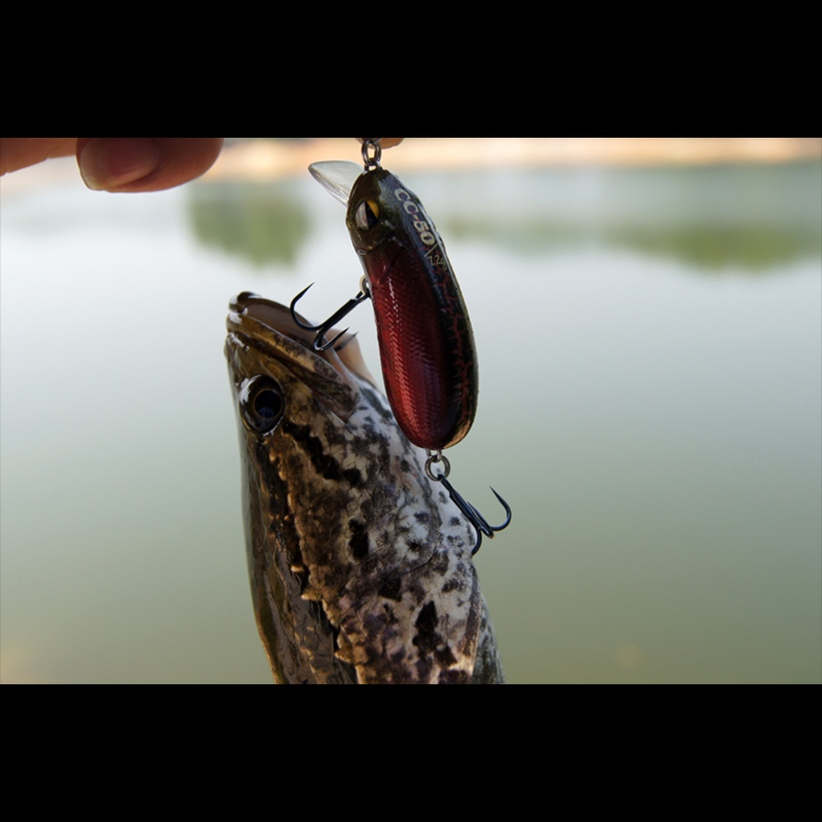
Ignore everything else; how wide is the fish at (345, 520)?

4.0 cm.

Estimate depth: the fish at (345, 520).

18.7 cm.

Report the longest visible dimension of the fishing lure at (408, 313).

6.8 cm.

